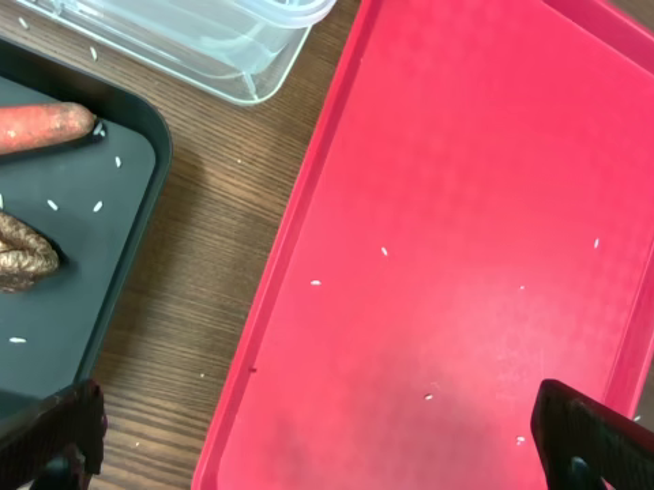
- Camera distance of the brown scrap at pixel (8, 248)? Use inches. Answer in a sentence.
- From the lens, the brown scrap at pixel (8, 248) is about 7.5 in away.
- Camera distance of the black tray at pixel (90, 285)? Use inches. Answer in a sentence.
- From the lens, the black tray at pixel (90, 285) is about 9.0 in away.
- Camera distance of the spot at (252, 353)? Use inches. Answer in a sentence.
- From the lens, the spot at (252, 353) is about 9.9 in away.
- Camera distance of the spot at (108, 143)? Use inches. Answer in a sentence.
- From the lens, the spot at (108, 143) is about 9.0 in away.
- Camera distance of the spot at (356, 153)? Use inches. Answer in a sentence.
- From the lens, the spot at (356, 153) is about 10.6 in away.
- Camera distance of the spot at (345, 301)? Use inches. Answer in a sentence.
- From the lens, the spot at (345, 301) is about 10.6 in away.
